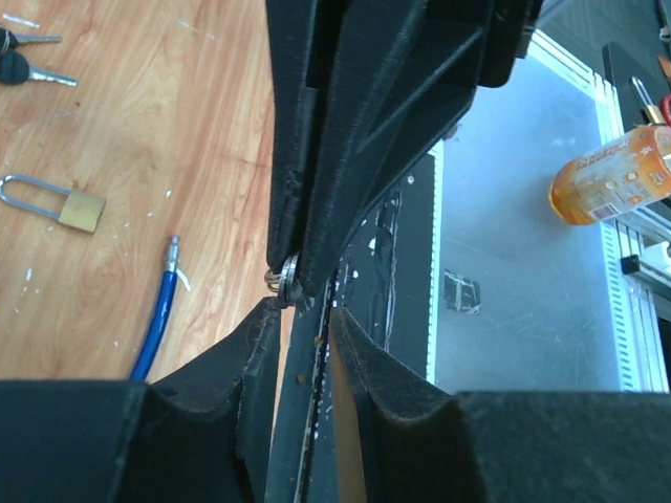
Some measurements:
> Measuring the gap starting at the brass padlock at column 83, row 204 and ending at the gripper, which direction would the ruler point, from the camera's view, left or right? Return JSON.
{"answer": "right"}
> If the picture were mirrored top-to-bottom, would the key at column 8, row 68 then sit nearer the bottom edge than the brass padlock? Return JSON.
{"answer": "yes"}
